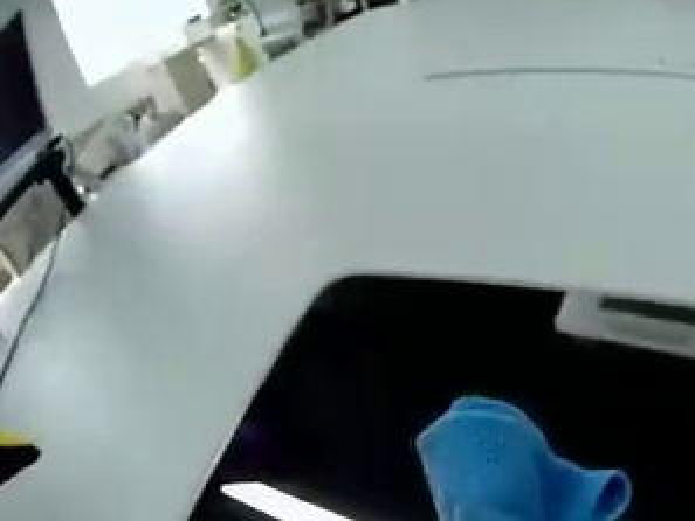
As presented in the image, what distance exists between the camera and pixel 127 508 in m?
0.196

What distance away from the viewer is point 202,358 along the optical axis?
255mm

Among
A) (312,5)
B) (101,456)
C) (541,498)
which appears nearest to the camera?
(541,498)

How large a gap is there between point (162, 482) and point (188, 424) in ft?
0.103

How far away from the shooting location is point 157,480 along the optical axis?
7.93 inches

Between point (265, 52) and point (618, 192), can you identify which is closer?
point (618, 192)

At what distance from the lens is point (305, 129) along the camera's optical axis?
1.572ft

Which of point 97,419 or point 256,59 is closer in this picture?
point 97,419

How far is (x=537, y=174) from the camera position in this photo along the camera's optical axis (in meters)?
0.273

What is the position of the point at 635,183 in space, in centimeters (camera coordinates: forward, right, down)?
(23.8, 15.3, -4.9)

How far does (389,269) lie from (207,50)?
479.8 centimetres

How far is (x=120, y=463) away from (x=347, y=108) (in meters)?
0.382

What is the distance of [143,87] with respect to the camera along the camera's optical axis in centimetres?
466.7

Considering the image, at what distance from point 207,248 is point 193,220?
0.219 feet

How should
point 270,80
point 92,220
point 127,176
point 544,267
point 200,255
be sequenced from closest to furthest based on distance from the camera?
point 544,267
point 200,255
point 92,220
point 127,176
point 270,80

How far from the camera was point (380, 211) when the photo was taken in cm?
29.9

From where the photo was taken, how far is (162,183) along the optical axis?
54.9cm

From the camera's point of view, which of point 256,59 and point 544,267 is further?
point 256,59

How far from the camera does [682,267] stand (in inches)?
7.07

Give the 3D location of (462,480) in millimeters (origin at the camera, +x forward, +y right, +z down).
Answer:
(104, 25, 51)

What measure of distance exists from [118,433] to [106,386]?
1.87 inches

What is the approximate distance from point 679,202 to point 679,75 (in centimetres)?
22.0

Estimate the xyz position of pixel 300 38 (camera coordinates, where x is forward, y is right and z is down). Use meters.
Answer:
(3.415, -0.431, -1.643)
